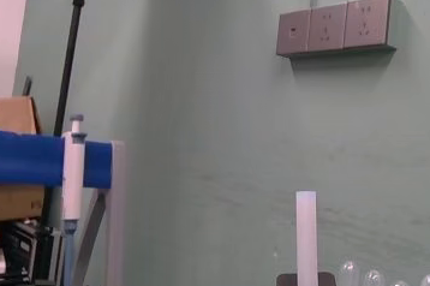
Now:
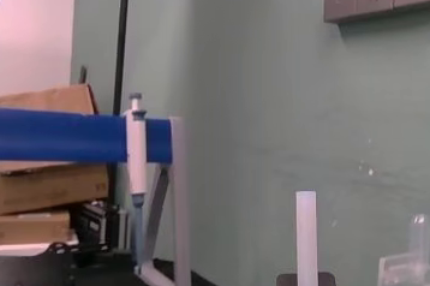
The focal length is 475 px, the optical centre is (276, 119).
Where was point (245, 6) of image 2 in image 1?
[200, 32]
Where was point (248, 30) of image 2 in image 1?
[201, 56]
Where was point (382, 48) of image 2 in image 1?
[330, 86]
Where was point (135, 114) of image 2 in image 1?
[74, 137]
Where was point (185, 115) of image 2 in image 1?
[129, 139]
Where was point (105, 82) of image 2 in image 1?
[49, 97]
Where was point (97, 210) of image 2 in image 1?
[30, 230]
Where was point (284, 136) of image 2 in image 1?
[229, 165]
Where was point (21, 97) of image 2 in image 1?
out of view
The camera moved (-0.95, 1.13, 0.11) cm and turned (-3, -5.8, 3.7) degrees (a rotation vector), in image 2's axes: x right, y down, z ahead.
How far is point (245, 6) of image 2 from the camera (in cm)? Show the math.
Same point in image 1: (200, 32)
Lens distortion: small
Corrected for the turn = (200, 32) rotated by (3, 5.8, -3.7) degrees = (242, 11)
Shift in y = 11 − 6 = 5 px, too small to triangulate
Depth by eye ≈ 122.9 cm
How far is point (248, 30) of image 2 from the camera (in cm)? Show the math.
Same point in image 1: (201, 56)
Lens distortion: small
Corrected for the turn = (201, 56) rotated by (3, 5.8, -3.7) degrees = (245, 35)
Shift in y = 35 − 30 = 5 px, too small to triangulate
Depth by eye ≈ 121.9 cm
